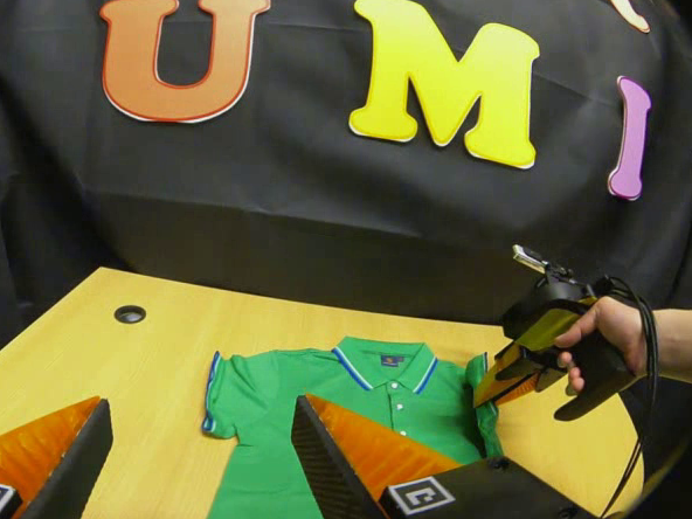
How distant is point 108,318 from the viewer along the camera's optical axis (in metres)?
0.471

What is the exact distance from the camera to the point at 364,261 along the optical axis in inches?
24.98

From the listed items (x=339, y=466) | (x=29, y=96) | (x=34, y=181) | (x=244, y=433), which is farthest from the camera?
(x=34, y=181)

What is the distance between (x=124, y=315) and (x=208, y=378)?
19.8cm

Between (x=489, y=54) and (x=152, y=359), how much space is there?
0.750 meters

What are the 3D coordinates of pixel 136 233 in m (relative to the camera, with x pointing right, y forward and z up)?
(-0.363, 0.576, 0.054)

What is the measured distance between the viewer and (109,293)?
53.5 centimetres

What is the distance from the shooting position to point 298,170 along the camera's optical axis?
1.862 ft

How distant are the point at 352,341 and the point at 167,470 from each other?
35.0cm

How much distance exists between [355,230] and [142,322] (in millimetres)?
374

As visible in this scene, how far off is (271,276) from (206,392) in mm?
290

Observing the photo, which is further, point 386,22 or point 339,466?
point 386,22

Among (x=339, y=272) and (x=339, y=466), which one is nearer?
(x=339, y=466)

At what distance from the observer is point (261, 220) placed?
588 millimetres

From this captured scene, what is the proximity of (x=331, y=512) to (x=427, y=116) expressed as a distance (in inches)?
23.10

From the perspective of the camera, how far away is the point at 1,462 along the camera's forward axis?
0.057m

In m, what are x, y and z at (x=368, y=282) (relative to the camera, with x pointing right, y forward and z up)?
(0.041, 0.657, -0.045)

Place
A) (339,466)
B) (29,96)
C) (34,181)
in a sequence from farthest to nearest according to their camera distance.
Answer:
1. (34,181)
2. (29,96)
3. (339,466)

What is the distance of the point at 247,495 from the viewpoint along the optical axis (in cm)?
27.7

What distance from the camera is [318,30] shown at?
49.6 centimetres

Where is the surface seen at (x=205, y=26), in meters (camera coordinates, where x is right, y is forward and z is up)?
(-0.188, 0.468, 0.436)

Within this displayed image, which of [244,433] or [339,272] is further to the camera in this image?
[339,272]

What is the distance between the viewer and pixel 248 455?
1.067 feet
